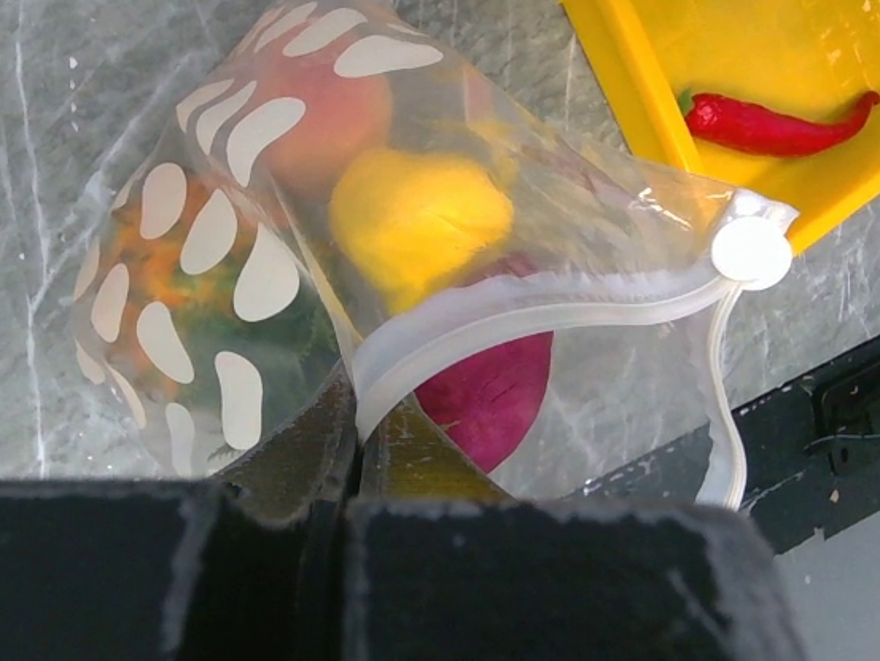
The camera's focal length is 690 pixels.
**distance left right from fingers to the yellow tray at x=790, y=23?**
254 millimeters to the right

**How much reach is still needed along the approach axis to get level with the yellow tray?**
330 millimeters

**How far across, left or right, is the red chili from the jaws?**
203 millimeters to the right

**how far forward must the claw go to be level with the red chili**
254 millimeters

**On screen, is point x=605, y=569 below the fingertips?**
yes

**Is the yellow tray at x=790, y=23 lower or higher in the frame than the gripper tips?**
higher

